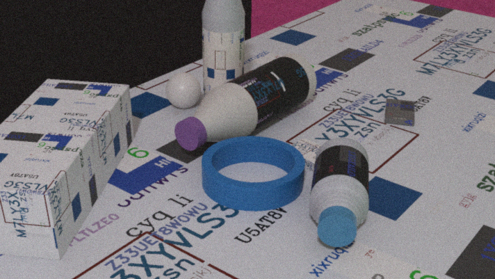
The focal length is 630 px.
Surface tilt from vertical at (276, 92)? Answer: 30°
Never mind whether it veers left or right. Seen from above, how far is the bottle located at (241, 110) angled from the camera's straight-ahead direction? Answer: 37°
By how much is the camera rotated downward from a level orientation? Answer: 28°
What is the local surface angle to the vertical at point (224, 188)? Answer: 0°
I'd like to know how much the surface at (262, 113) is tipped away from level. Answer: 88°
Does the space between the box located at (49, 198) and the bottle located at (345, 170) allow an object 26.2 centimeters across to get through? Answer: no
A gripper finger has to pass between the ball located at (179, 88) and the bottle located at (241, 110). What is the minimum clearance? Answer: 4.0 centimeters
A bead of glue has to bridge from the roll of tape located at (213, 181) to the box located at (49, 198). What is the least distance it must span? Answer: 8.5 centimeters
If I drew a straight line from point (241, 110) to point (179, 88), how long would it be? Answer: 10.8 centimeters
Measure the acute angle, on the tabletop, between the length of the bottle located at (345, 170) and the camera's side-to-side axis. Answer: 81°
